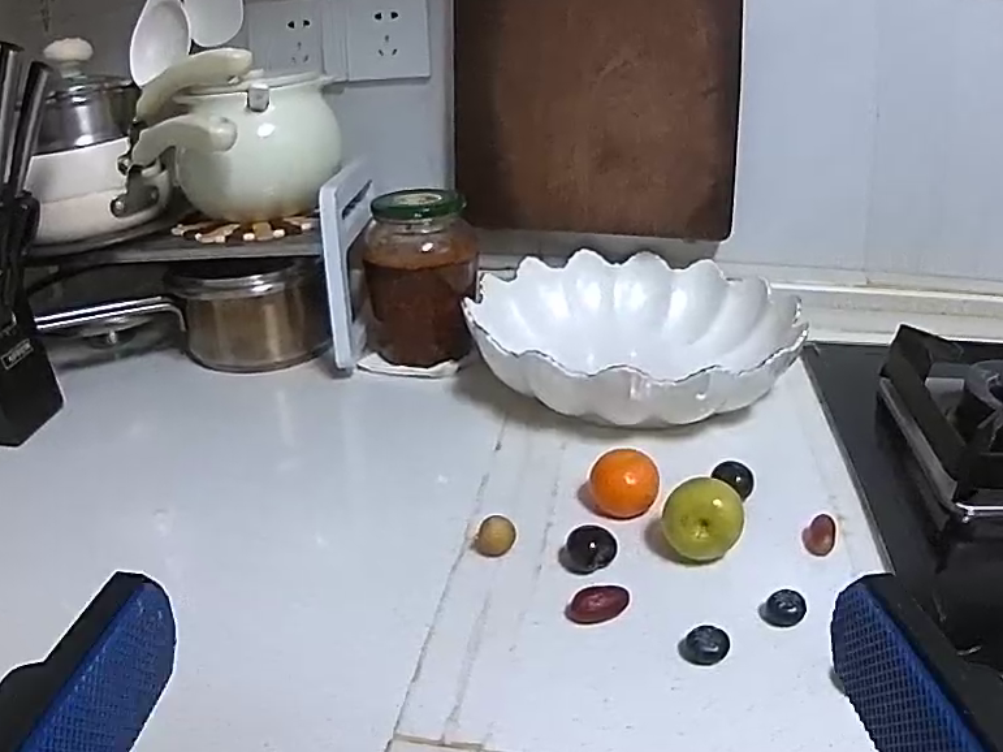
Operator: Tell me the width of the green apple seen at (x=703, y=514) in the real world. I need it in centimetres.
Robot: Approx. 5.0 centimetres
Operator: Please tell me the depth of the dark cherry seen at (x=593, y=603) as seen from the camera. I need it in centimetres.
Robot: Approx. 40.7 centimetres
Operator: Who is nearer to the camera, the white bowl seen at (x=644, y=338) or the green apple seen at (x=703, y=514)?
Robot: The green apple
